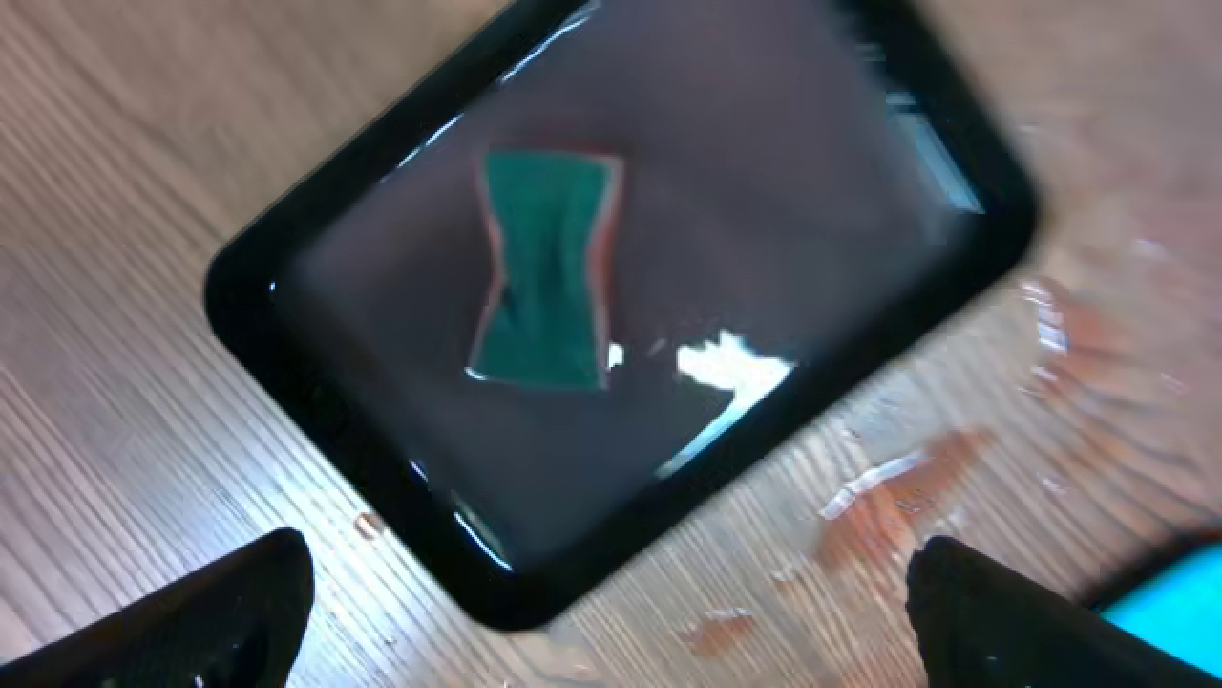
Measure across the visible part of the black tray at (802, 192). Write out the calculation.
Actual size ~ 20.3 cm
Edges: (468, 42), (774, 446)
Size in the image = sqrt((774 - 468)**2 + (446 - 42)**2) = 507 px
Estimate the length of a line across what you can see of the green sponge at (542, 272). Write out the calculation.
Actual size ~ 9.2 cm
Edges: (534, 388), (552, 152)
Size in the image = sqrt((552 - 534)**2 + (388 - 152)**2) = 237 px
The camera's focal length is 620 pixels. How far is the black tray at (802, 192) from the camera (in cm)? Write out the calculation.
Distance from the camera = focal length * actual size / size in the image = 620 * 20.3 / 507 = 24.8 cm
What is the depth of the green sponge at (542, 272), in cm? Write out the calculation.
Distance from the camera = focal length * actual size / size in the image = 620 * 9.2 / 237 = 24.1 cm
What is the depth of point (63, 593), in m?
0.280
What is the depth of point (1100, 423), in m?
0.281
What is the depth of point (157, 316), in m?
0.263
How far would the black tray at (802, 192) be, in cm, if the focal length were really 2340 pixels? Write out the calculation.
Distance from the camera = focal length * actual size / size in the image = 2340 * 20.3 / 507 = 93.7 cm
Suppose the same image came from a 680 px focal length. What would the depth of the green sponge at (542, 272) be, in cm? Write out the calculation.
Distance from the camera = focal length * actual size / size in the image = 680 * 9.2 / 237 = 26.4 cm
